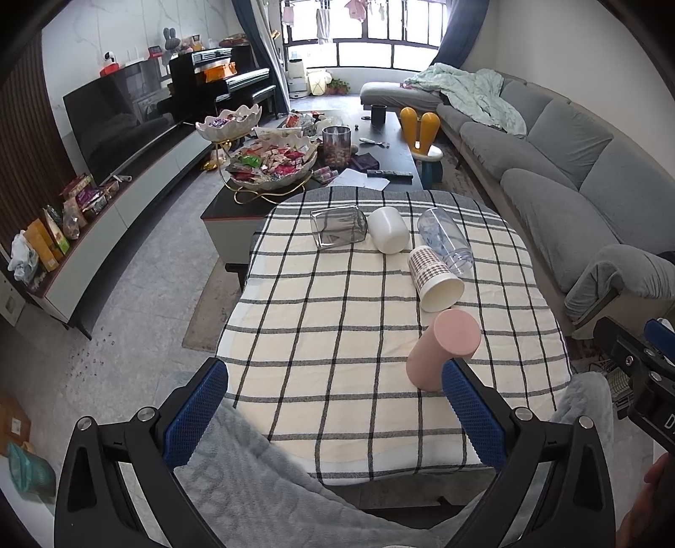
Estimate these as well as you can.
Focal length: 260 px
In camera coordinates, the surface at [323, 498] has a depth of 0.221 meters.
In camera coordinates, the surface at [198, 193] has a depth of 1.625 meters.
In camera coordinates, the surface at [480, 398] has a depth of 0.074 meters.
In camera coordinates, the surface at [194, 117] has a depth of 1.753 meters.
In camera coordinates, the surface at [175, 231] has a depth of 1.365 meters.
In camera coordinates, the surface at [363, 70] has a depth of 3.357 meters.
